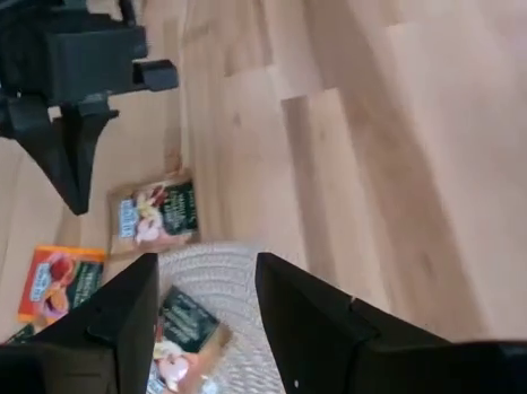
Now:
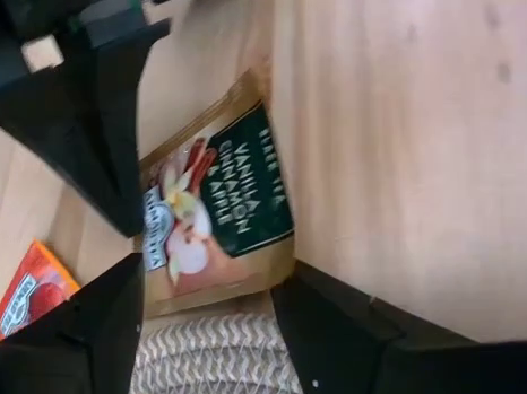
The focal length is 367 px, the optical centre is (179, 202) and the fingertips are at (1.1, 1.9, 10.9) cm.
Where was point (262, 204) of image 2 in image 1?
[186, 218]
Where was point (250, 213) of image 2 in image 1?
[181, 220]
